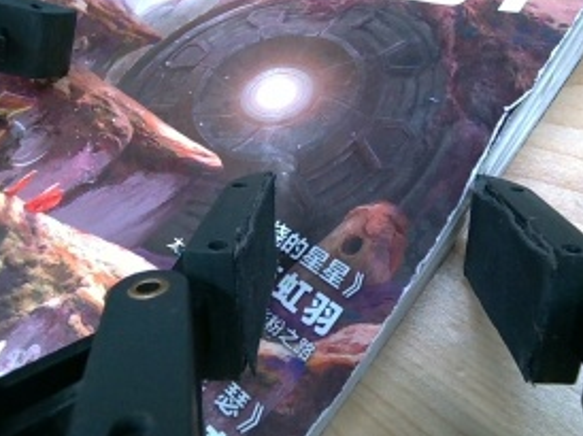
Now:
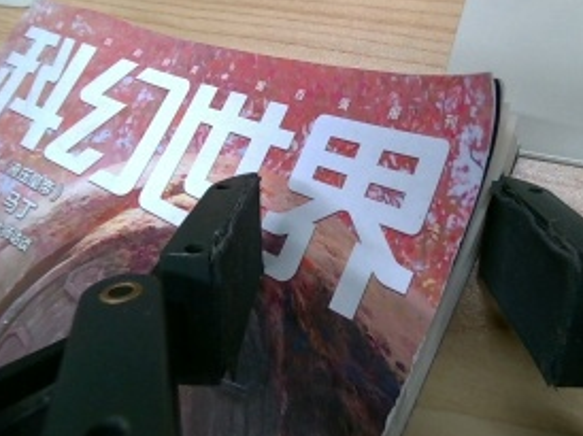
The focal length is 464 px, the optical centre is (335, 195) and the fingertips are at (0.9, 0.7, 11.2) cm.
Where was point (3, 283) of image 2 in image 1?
[186, 16]
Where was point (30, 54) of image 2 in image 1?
out of view
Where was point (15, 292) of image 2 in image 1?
[198, 21]
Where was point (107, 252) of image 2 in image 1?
[288, 1]
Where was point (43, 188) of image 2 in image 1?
out of view
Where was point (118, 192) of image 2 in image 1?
out of view
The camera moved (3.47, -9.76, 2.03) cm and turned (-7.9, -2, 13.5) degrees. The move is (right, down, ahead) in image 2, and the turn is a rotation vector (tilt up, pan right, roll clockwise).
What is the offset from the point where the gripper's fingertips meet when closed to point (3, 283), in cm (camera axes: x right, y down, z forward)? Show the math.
Same point in image 1: (186, 16)
Lens distortion: small
Without the rotation = (186, 16) rotated by (7.9, 2, -13.5) degrees = (148, -18)
Parallax in y = -18 − 283 = -301 px
Pixels from centre = -18 − 195 = -213 px
Depth = (focal length × move down − pixels from centre × move ahead) ÷ parallax = (464 × (-9.76) − (-213) × 2.03) ÷ (-301) = (-4528.64 − (-432.39)) ÷ (-301) = -4096.25 ÷ (-301) = 13.6 cm
Right of the camera = (x − centre x) × depth ÷ focal length = (3 − 335) × 13.6 ÷ 464 = -9.7 cm
Down from the camera = (y − centre y) × depth ÷ focal length = (283 − 195) × 13.6 ÷ 464 = 2.6 cm
Offset = (right, down, depth) − fingertips = (-9.7, 2.6, 13.6) − (0.9, 0.7, 11.2) = (-10.6, 1.9, 2.4) cm
Between the fingers? no
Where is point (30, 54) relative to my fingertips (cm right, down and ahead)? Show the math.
Same point in image 1: out of view, so can't triangulate
Estimated depth ≈ 16.6 cm
Right of the camera = (x − centre x) × depth ÷ focal length = (30 − 335) × 16.6 ÷ 464 = -10.9 cm
Down from the camera = (y − centre y) × depth ÷ focal length = (54 − 195) × 16.6 ÷ 464 = -5.0 cm
Offset = (right, down, depth) − fingertips = (-10.9, -5.0, 16.6) − (0.9, 0.7, 11.2) = (-11.8, -5.7, 5.4) cm
Between the fingers? no
